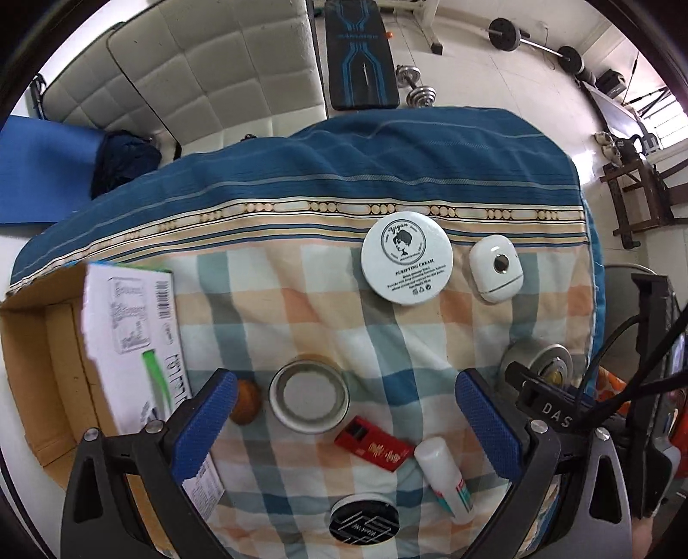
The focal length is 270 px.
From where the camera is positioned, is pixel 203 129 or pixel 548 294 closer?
pixel 548 294

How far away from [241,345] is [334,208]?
5.38 inches

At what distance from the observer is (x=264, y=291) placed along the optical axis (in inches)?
8.11

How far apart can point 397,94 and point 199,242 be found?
1.06m

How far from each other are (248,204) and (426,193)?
14.4 cm

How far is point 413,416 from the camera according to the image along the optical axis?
0.681ft

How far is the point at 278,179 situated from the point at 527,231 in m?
0.21

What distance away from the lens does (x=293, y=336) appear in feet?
0.68

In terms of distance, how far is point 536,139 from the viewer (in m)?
0.17

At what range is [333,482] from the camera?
0.21 m

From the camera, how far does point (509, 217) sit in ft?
0.60

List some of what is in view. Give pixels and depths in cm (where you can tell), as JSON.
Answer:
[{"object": "little red box", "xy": [372, 449], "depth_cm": 20.7}, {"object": "white oval case", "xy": [496, 269], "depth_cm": 18.7}, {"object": "white cream jar", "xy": [407, 257], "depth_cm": 17.9}, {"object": "checked cloth", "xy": [301, 301], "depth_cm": 20.5}, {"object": "small brown ball", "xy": [246, 402], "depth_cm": 19.9}, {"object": "black round tin", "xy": [364, 520]}]

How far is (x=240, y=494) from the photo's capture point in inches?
8.11

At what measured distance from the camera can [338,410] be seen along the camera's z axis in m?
0.20

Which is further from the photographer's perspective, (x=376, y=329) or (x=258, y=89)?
(x=258, y=89)

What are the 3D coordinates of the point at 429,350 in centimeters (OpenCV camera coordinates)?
(6.8, 4.7, 20.6)

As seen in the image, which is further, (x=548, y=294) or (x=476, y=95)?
(x=476, y=95)

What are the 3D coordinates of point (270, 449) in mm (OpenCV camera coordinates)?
(-71, 147, 209)
